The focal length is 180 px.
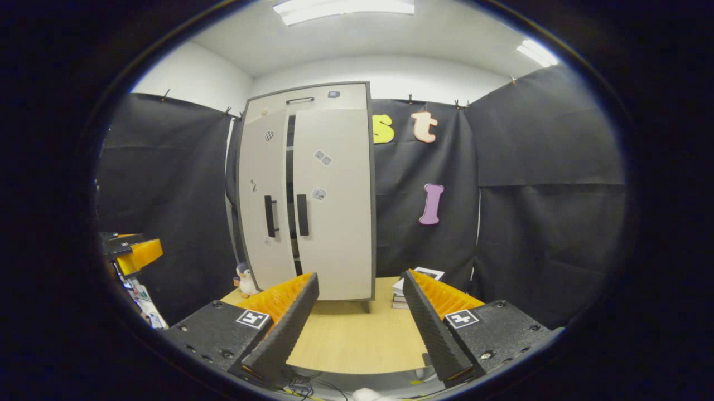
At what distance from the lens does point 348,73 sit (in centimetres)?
121.4

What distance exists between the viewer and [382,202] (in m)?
1.14

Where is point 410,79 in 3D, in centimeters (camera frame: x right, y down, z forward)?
(45.8, -123.6, 112.4)

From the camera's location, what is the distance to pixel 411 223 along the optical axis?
1.14 metres

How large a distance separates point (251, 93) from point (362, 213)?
2.01 metres

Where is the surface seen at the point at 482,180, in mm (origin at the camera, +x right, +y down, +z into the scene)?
(878, -193, 1021)

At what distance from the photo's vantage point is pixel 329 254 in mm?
552

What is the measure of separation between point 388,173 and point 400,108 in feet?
1.98

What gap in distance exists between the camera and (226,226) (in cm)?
112.1

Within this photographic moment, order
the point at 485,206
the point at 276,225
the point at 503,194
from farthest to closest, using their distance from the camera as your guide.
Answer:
1. the point at 485,206
2. the point at 503,194
3. the point at 276,225

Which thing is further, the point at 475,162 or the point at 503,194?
the point at 475,162

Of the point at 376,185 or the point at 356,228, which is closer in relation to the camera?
the point at 356,228

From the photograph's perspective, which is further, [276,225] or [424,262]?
[424,262]

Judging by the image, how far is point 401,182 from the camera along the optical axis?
3.718 ft

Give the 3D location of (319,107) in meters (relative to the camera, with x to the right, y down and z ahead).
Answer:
(-0.142, -0.409, 0.555)

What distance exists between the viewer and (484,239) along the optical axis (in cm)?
101.2

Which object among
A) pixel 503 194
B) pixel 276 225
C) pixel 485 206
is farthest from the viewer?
pixel 485 206

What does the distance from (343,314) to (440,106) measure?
1.69m

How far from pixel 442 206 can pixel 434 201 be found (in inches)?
2.83

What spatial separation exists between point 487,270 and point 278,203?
4.395 ft

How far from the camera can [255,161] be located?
1.705 feet

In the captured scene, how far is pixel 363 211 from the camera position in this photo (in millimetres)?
572

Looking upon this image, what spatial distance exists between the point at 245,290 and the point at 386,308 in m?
0.67
